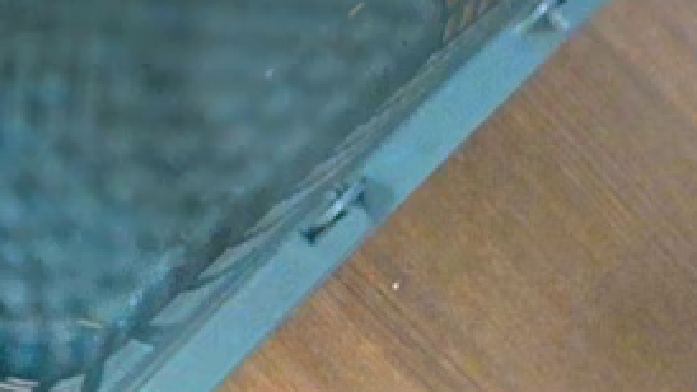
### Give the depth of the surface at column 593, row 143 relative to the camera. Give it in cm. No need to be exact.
59cm

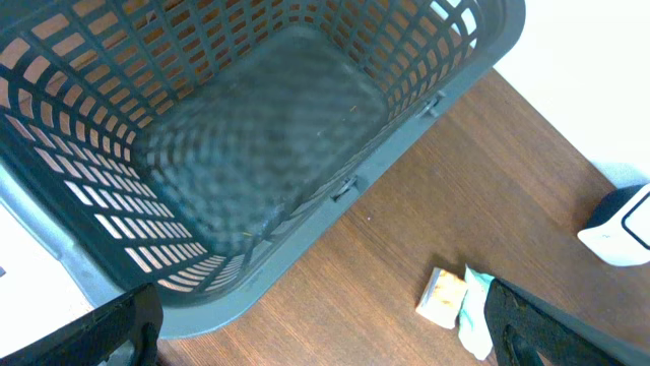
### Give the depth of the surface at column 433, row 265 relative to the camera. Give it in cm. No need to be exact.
53cm

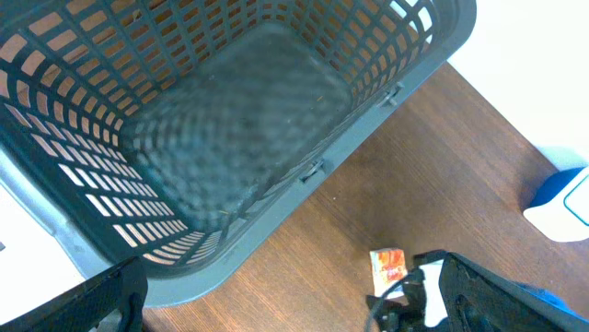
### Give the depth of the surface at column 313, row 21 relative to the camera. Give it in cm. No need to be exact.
51cm

